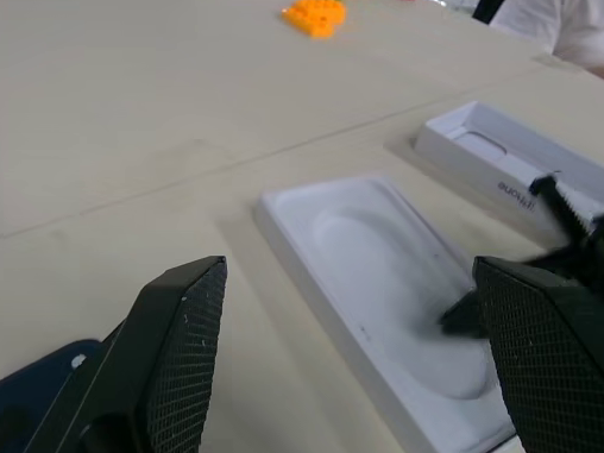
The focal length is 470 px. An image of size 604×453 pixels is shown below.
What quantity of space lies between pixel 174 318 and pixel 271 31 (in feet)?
1.55

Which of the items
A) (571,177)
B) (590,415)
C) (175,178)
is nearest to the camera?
(590,415)

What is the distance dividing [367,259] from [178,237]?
0.335 feet

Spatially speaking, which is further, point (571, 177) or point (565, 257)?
point (571, 177)

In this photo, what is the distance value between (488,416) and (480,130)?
0.28m

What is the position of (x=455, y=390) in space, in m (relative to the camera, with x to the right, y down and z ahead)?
(0.068, 0.073, 0.205)

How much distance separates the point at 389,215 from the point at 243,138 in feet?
0.38

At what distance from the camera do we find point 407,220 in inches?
11.56

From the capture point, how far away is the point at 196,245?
0.24 m

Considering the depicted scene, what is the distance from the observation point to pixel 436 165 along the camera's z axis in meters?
0.36

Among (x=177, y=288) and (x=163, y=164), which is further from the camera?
(x=163, y=164)

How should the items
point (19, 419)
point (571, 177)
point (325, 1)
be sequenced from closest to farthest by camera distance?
point (19, 419) < point (571, 177) < point (325, 1)

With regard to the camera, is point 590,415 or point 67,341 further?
point 67,341

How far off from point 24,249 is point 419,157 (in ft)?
0.88

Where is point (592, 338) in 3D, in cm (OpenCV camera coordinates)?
(4.2, 1.6, 6.6)

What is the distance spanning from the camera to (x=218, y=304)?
98mm

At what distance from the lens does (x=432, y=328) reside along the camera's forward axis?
9.04 inches

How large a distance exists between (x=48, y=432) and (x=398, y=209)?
0.26 m

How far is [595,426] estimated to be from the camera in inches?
2.42

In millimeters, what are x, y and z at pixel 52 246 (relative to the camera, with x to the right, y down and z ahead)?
(-120, 10, 225)

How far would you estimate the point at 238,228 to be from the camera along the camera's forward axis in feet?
0.85

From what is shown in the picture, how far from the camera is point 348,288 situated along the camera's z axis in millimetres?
239

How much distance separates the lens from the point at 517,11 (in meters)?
0.90
